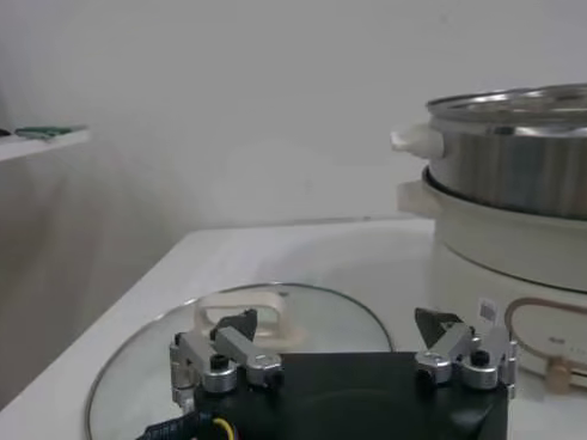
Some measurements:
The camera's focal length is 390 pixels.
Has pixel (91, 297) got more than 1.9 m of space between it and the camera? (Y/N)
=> N
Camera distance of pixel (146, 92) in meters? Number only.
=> 0.704
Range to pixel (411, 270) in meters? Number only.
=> 0.525
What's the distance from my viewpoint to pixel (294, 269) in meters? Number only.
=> 0.569
